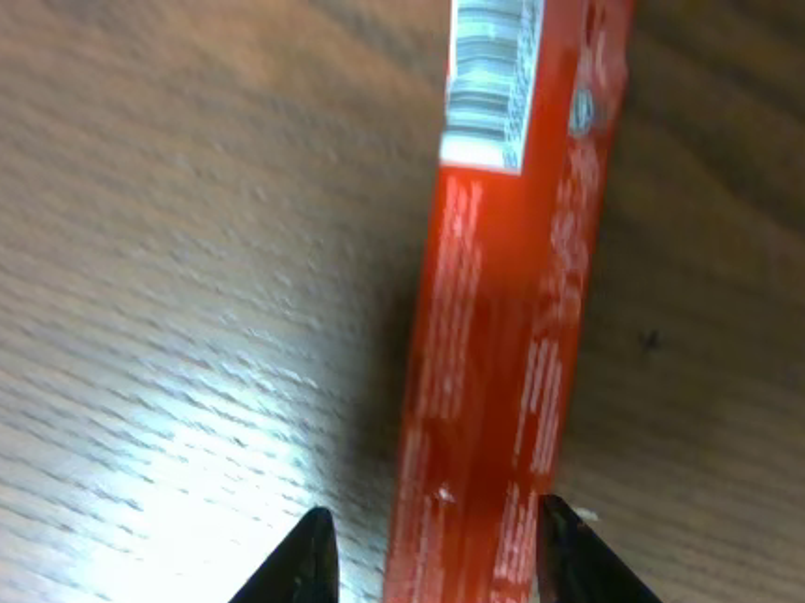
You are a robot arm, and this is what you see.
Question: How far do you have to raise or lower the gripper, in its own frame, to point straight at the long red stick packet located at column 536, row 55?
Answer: Up: 71 mm.

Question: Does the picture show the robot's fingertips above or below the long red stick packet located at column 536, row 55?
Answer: Below.

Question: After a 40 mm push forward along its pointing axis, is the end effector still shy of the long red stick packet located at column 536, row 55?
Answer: No.

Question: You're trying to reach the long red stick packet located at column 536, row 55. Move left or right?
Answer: Right.

